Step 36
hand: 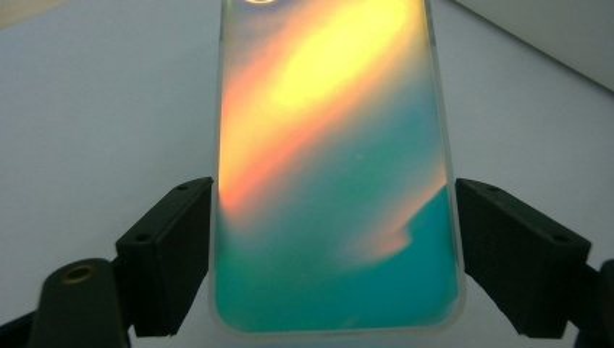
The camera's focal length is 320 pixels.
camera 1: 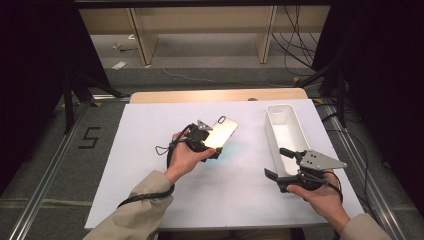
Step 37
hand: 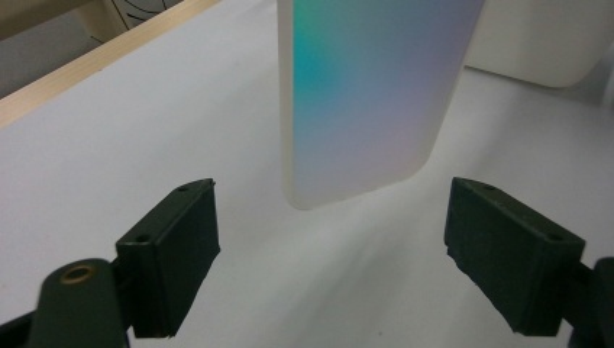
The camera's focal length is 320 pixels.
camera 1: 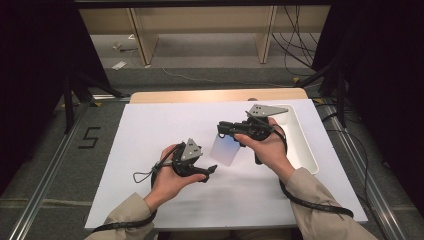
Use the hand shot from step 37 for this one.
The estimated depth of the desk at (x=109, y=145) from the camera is 257mm.
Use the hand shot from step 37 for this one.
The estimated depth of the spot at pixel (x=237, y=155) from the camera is 239mm.
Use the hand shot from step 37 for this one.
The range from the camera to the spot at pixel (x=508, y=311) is 76mm.
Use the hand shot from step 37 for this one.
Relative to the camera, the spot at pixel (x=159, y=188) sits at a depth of 226mm.
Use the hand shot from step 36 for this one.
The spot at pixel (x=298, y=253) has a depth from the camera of 81mm.
